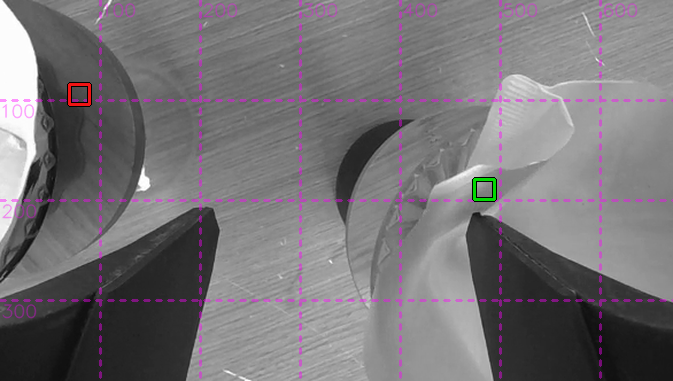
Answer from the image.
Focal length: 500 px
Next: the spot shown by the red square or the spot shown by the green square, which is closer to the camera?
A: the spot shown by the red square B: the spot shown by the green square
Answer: B
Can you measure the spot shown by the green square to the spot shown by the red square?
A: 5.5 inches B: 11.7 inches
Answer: A
